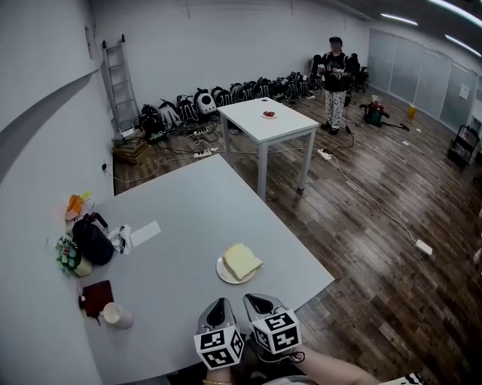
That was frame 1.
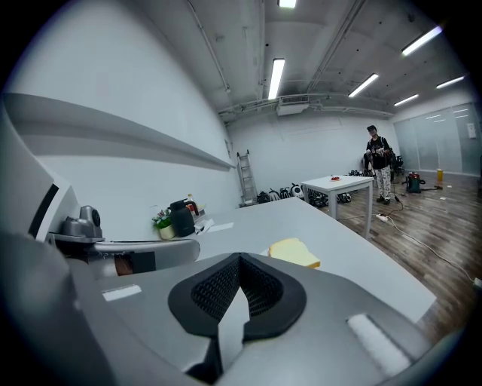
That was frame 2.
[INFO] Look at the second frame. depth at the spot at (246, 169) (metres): 3.5
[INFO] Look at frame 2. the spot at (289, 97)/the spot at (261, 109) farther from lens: spot at (261, 109)
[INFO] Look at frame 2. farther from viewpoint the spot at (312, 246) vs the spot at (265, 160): spot at (265, 160)
